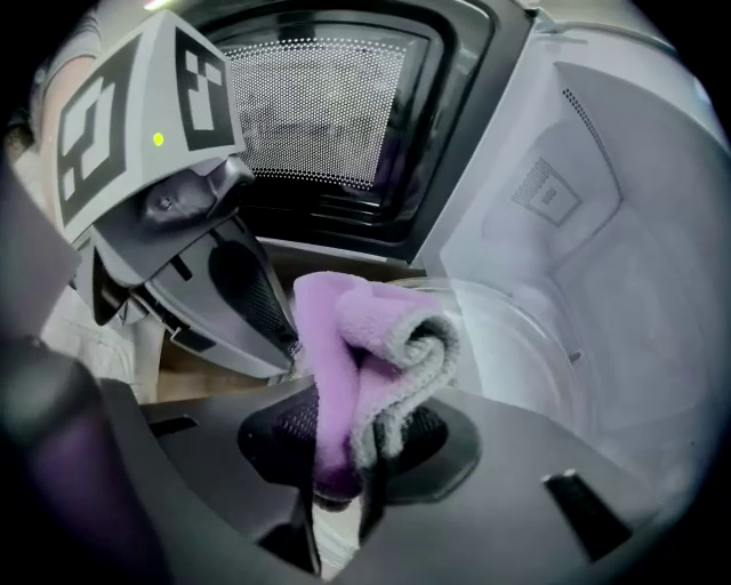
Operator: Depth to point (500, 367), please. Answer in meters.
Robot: Approximately 0.112 meters.
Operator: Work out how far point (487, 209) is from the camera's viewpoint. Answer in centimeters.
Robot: I'd say 12.0 centimeters.
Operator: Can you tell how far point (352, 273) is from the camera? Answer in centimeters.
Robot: Somewhere near 19.1 centimeters.
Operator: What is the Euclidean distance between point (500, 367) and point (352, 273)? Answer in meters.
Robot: Estimated: 0.168 meters.
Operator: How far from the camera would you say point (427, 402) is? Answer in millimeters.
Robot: About 66 millimeters from the camera.
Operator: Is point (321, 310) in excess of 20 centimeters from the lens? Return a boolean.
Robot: false
